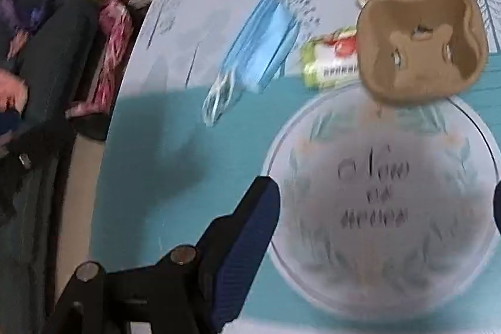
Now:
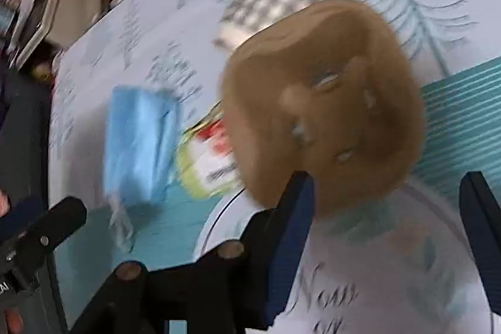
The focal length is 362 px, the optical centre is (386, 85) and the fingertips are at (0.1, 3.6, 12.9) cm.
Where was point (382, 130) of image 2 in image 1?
[451, 71]
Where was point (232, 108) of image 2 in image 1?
[365, 28]
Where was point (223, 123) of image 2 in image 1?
[352, 37]
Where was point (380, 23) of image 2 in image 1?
[474, 5]
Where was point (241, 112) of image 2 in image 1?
[371, 33]
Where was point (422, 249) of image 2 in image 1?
[461, 148]
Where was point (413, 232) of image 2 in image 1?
[457, 135]
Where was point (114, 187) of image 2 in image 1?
[233, 66]
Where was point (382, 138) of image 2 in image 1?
[450, 76]
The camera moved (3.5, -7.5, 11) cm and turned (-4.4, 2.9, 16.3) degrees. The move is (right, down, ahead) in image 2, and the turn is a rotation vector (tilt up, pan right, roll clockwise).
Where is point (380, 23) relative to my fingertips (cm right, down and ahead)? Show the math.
Same point in image 1: (474, 5)
Lens distortion: too large to triangulate
Depth ≈ 18.3 cm
Right of the camera = (x - centre x) · depth / focal length = (380 - 386) · 18.3 / 362 = -0.3 cm
Down from the camera = (y - centre y) · depth / focal length = (23 - 85) · 18.3 / 362 = -3.1 cm
Offset = (right, down, depth) - fingertips = (-0.3, -3.1, 18.3) - (0.1, 3.6, 12.9) = (-0.4, -6.7, 5.4) cm
Would closing now pinch that exact spot? no
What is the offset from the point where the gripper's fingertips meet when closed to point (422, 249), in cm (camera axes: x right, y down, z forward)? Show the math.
Same point in image 1: (461, 148)
Lens distortion: too large to triangulate
Depth ≈ 17.6 cm
Right of the camera ≈ 1.9 cm
Down from the camera ≈ 8.6 cm
Offset = (right, down, depth) - fingertips = (1.9, 8.6, 17.6) - (0.1, 3.6, 12.9) = (1.8, 5.0, 4.7) cm
Would closing now pinch that exact spot? no
